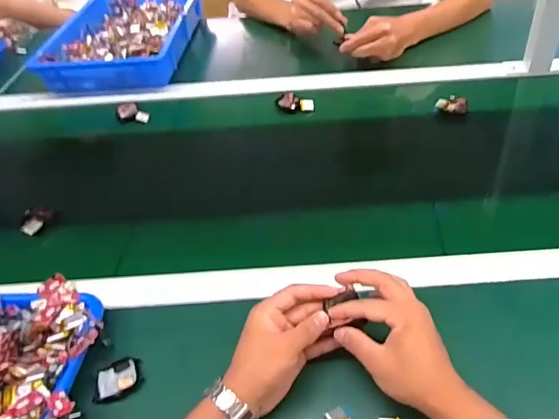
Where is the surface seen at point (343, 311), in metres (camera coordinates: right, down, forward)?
(0.063, 0.096, 0.426)

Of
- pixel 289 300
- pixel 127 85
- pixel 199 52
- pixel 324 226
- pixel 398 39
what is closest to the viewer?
pixel 289 300

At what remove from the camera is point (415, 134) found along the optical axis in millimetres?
1156

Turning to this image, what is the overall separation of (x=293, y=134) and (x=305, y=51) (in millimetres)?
222

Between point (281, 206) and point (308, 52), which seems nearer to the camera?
point (281, 206)

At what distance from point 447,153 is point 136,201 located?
2.567ft

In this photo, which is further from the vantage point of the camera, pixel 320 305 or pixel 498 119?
pixel 498 119

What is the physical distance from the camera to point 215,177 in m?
0.789

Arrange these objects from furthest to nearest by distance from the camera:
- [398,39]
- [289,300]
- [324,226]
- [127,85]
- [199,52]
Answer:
[199,52] → [127,85] → [398,39] → [324,226] → [289,300]

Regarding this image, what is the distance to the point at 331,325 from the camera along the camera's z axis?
0.437 m

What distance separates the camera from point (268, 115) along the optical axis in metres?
0.807

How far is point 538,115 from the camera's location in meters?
0.792

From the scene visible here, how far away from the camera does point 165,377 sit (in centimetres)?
49.6

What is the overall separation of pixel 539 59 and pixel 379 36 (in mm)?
282

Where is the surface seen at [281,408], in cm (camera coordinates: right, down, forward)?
(0.6, 19.1, 44.8)

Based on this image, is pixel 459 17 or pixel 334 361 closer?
pixel 334 361

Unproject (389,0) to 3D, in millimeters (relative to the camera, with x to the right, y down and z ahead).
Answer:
(281, -524, 1119)

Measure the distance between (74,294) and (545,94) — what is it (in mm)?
798

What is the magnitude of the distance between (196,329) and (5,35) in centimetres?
89.6

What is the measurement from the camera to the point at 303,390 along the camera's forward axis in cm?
46.1

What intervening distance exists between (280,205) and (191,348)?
0.397 m

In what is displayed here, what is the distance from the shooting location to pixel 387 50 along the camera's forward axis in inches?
31.95

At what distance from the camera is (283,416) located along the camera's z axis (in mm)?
442
